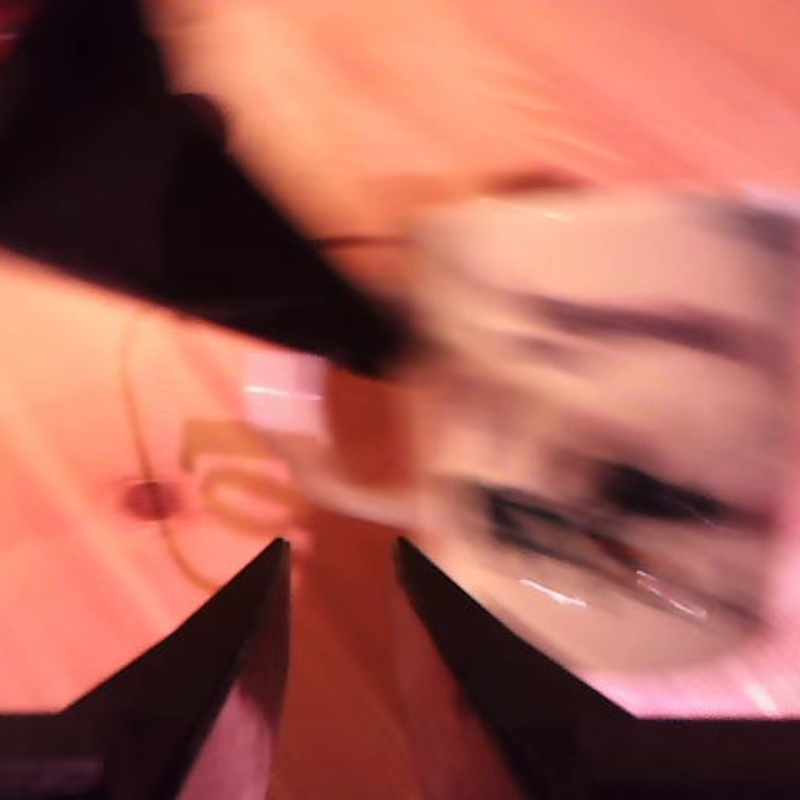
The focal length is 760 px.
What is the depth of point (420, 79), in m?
0.284
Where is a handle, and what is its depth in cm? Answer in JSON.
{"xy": [285, 382], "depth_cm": 28.7}
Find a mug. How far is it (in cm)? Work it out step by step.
Location: (600, 384)
Opposite edges: (247, 377), (790, 445)
Size in the image = √((790 - 247)² + (445 - 377)²) = 547 px
Real size ≈ 18.4 cm
Depth = focal length · real size / size in the image = 760 · 18.4 / 547 = 25.6 cm
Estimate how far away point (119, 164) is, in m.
0.118
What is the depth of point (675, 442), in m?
0.246
